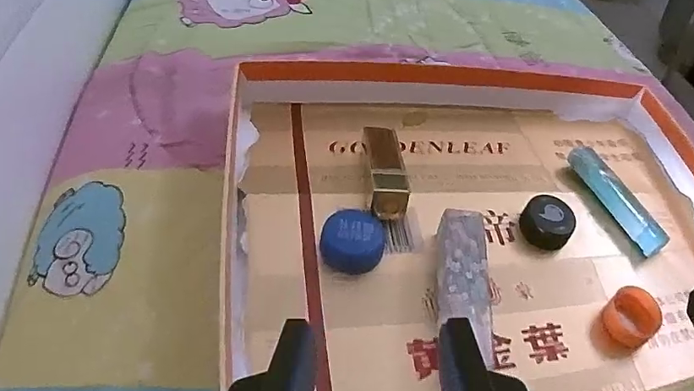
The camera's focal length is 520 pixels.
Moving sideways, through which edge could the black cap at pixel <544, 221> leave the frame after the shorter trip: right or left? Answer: right
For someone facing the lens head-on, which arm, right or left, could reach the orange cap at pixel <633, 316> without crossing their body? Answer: left
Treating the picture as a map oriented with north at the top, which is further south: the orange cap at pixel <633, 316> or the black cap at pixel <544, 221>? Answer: the orange cap
